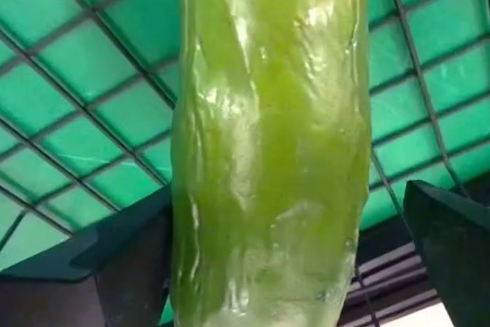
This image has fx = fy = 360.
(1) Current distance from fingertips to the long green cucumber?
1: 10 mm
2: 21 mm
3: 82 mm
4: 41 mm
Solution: 4
